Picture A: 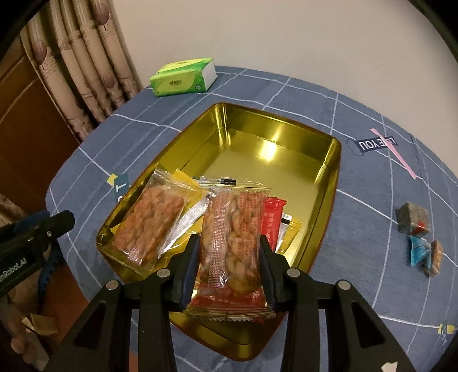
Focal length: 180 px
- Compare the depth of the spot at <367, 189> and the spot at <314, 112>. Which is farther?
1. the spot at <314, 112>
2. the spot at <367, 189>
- 1
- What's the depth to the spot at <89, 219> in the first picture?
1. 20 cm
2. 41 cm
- 1
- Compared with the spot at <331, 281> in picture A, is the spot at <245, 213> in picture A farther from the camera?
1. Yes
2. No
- 2
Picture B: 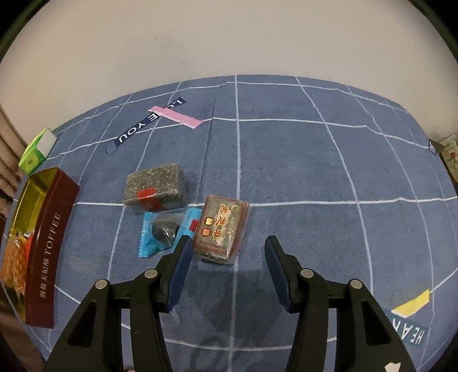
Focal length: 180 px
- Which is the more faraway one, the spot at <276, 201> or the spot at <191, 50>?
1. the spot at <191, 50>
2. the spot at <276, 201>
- 1
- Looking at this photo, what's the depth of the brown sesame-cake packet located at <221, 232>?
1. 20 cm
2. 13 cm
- 2
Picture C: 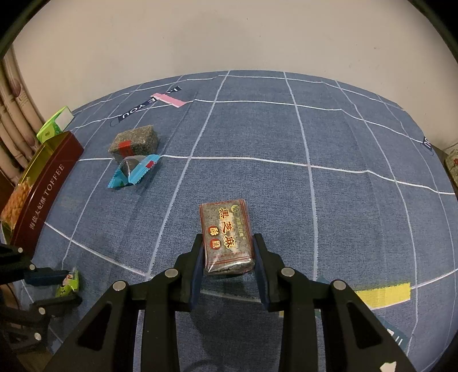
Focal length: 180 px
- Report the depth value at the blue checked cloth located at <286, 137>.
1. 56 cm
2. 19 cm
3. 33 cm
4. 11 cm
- 2
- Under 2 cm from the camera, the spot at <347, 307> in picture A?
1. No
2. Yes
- 1
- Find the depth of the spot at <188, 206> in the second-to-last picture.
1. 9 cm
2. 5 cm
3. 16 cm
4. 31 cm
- 3
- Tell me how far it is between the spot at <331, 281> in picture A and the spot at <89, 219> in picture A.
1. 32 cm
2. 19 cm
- 1
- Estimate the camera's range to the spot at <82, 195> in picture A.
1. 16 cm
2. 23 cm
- 2
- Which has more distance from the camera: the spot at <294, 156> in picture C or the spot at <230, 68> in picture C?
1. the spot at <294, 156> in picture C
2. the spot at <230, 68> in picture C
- 2
